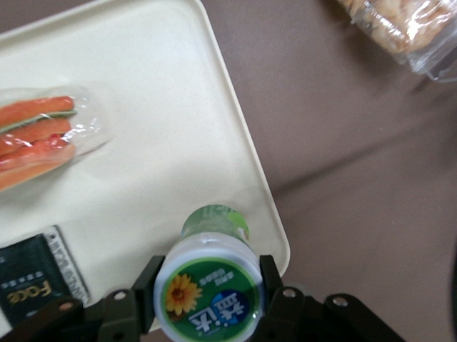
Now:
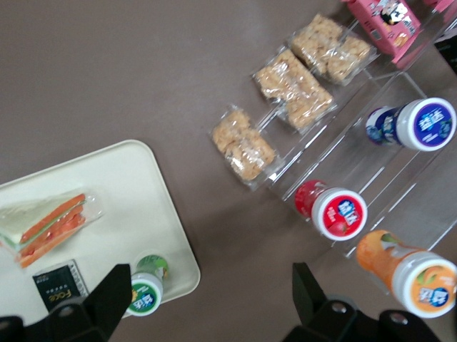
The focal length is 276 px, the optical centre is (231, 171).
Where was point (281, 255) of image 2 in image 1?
[425, 216]
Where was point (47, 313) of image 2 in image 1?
[9, 327]
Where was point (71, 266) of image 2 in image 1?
[50, 238]
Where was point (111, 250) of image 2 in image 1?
[126, 208]
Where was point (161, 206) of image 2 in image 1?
[217, 123]
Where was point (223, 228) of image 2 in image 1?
[329, 167]
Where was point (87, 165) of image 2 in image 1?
[76, 40]
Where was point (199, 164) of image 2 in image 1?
[289, 43]
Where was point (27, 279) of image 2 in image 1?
out of view
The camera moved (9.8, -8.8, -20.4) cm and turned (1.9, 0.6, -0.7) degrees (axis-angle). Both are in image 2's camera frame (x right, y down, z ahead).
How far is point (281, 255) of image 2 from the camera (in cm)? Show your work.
Match in image 1: (425, 216)
Lens distortion: small
Without the rotation = (425, 216) rotated by (-1.9, -0.6, 0.7) degrees = (421, 227)
Parallax in x = 421 − 281 = 140 px
Pixels from centre = 421 − 231 = 190 px
Depth = (focal length × move right − pixels from centre × move ahead) / parallax = (276 × 9.8 − 190 × (-20.4)) / 140 = (2704.8 − (-3876)) / 140 = 6580.8 / 140 = 47.0 cm
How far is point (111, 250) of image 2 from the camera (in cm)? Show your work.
Match in image 1: (126, 208)
Lens distortion: small
Without the rotation = (126, 208) rotated by (-1.9, -0.6, 0.7) degrees = (122, 216)
Parallax in y = 216 − 250 = -34 px
Pixels from centre = 216 − 171 = 45 px
Depth = (focal length × move down − pixels from centre × move ahead) / parallax = (276 × (-8.8) − 45 × (-20.4)) / (-34) = (-2428.8 − (-918)) / (-34) = -1510.8 / (-34) = 44.4 cm
